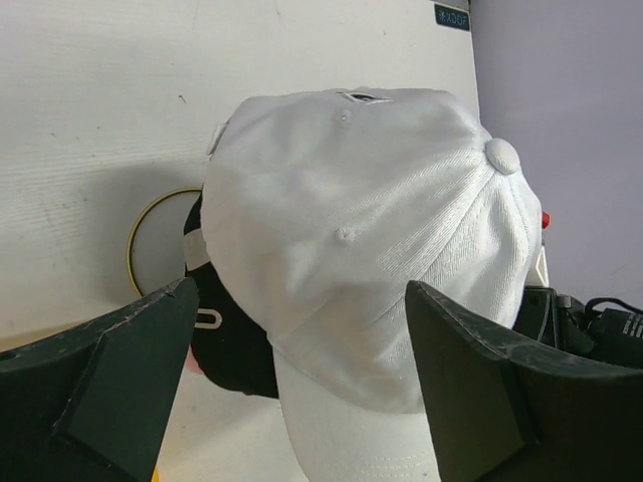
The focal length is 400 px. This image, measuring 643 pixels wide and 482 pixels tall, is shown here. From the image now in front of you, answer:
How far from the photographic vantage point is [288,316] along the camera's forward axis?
20.0cm

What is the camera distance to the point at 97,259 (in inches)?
14.35

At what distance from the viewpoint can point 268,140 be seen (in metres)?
0.21

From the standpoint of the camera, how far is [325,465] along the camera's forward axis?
22.8 centimetres

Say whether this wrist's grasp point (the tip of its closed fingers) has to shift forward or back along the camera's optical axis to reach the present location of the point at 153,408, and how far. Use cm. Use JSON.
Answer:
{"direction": "back", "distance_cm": 3.7}

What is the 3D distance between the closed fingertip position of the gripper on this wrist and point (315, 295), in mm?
43

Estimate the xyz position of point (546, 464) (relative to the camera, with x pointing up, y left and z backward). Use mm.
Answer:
(-36, -38, -64)

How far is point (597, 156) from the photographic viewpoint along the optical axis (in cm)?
68.1

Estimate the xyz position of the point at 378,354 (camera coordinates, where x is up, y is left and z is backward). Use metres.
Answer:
(-0.053, -0.031, -0.191)

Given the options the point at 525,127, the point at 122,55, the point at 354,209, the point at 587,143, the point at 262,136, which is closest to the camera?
the point at 354,209

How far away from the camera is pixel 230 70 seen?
1.453 ft

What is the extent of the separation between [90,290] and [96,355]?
321 mm

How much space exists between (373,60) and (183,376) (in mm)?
500

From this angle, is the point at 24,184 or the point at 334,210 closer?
the point at 334,210

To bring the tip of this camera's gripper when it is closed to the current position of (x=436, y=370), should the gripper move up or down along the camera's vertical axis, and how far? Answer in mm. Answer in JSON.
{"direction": "down", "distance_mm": 19}

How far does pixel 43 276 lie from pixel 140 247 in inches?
3.29

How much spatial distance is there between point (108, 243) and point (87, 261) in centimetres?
2.4

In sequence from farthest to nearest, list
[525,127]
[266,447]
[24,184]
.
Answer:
[525,127] → [266,447] → [24,184]

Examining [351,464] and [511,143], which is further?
[511,143]

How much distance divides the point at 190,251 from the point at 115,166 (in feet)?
0.68

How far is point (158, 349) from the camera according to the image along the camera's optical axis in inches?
4.55

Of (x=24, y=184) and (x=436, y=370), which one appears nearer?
(x=436, y=370)

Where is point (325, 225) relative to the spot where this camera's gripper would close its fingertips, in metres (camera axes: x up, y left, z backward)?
(0.026, -0.010, -0.034)

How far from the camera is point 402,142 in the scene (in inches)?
7.67

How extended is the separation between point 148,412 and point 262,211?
105mm

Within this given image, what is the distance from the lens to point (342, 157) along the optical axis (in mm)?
198

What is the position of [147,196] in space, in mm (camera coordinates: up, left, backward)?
(48, 166, -390)
